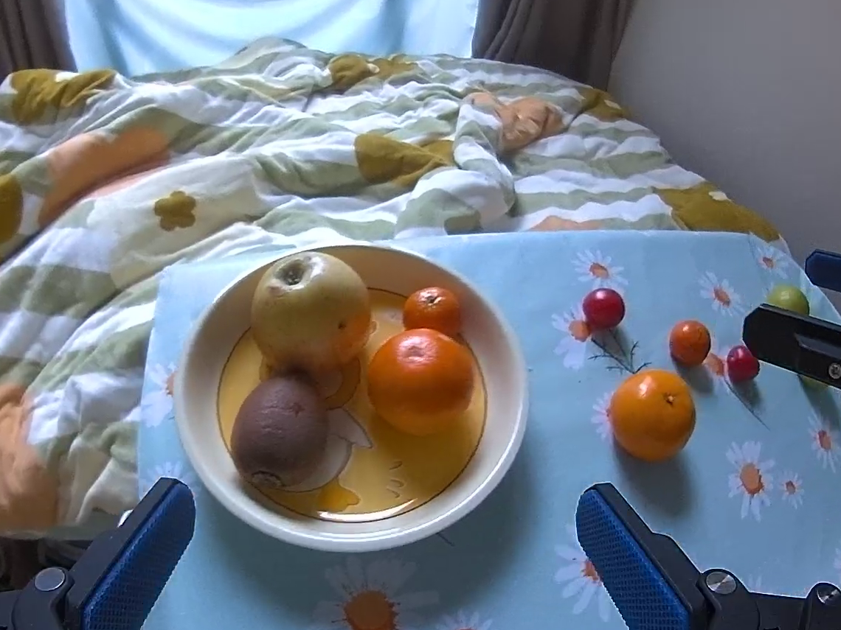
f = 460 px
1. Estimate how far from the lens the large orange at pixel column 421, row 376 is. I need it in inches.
The large orange at pixel column 421, row 376 sits about 9.0 in away.
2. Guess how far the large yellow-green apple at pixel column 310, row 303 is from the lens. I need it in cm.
It's about 23.5 cm away.
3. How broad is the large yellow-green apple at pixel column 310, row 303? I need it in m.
It's about 0.066 m across.
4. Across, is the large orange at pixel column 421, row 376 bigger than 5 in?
No.
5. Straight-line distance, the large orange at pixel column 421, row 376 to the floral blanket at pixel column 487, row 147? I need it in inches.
Around 24.6 in.
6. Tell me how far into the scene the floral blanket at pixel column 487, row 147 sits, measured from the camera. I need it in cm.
About 71.1 cm.
